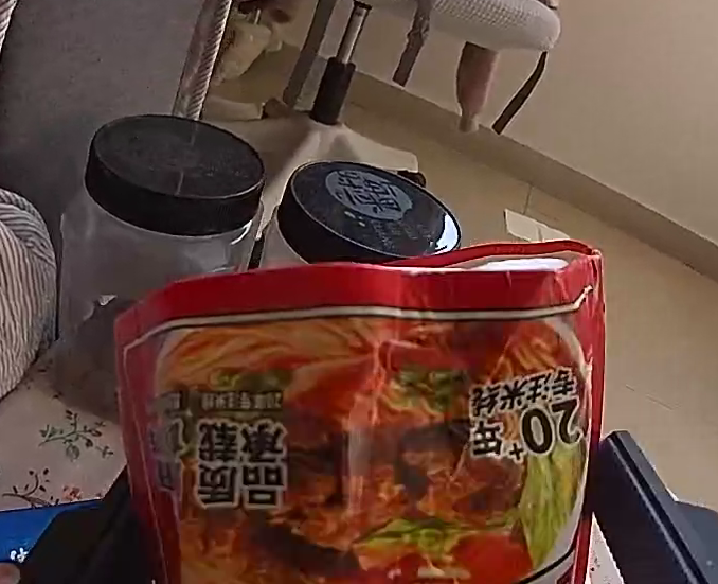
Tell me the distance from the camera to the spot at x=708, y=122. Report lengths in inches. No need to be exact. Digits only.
60
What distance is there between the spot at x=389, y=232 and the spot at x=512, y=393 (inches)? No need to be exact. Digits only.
9
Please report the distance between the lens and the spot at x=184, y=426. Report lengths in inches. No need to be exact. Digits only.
3
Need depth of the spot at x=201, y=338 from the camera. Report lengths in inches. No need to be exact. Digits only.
3
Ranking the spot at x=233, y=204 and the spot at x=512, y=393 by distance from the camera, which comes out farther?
spot at x=233, y=204
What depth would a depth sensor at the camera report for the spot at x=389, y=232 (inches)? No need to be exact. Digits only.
12
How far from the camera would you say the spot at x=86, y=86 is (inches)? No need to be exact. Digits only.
13
